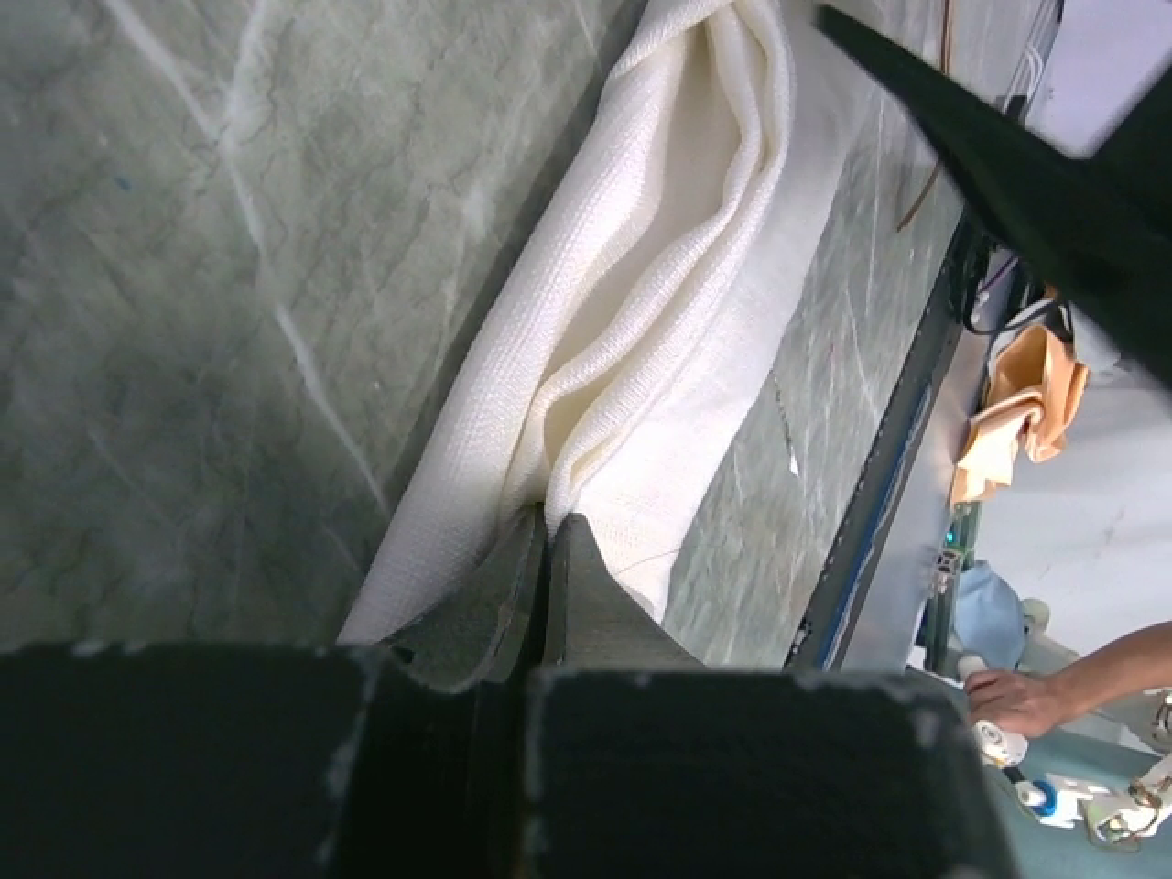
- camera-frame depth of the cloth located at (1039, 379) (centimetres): 82
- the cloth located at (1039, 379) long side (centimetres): 20
